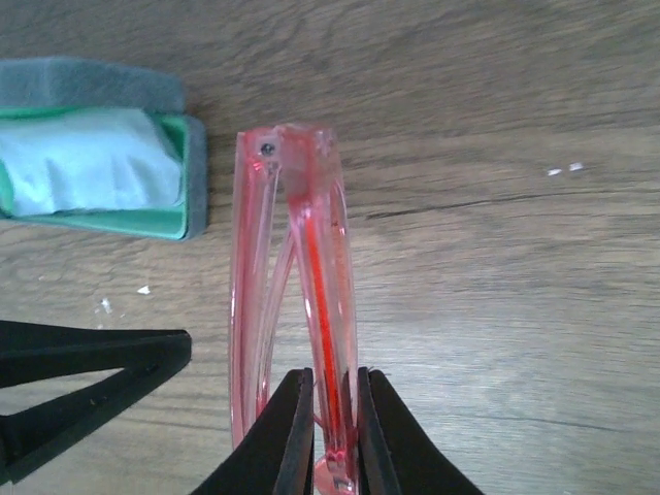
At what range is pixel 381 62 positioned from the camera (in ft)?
0.60

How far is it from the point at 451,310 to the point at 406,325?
0.02m

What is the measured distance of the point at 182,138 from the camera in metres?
0.21

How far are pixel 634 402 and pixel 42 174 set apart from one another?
347 millimetres

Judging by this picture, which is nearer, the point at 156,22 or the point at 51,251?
the point at 156,22

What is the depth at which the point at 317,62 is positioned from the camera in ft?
0.63

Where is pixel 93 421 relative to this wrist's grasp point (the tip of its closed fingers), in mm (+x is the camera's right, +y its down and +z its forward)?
(-80, 24, 39)

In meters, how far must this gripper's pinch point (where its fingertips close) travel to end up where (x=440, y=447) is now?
0.14

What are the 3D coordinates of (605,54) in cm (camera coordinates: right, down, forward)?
(10.8, -7.5, 15.5)

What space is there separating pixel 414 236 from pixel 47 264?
0.25m

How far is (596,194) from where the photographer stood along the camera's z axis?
0.536ft

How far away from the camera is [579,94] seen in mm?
160

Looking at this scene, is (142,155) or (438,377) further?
(142,155)

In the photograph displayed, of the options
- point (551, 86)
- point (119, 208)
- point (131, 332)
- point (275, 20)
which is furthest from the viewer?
point (119, 208)

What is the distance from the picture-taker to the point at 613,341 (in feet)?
0.56

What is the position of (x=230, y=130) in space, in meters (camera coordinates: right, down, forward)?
(-0.052, -0.063, 0.214)

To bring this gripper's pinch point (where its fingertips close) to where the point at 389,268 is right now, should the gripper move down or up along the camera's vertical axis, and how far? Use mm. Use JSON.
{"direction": "up", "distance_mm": 24}

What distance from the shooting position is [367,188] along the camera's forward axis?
195 millimetres

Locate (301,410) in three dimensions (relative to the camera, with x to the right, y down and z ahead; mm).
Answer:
(-5, 29, 72)

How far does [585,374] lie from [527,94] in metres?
0.12

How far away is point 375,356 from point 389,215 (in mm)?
74

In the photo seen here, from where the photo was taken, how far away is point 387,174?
0.19 metres

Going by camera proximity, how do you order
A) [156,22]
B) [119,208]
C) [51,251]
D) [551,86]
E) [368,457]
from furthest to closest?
[51,251]
[119,208]
[156,22]
[551,86]
[368,457]

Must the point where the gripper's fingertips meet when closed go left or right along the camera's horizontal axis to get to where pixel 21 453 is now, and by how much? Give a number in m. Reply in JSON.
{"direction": "left", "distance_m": 0.097}

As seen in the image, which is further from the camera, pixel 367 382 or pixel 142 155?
pixel 142 155

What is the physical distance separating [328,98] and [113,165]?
141 millimetres

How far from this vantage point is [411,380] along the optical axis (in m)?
0.20
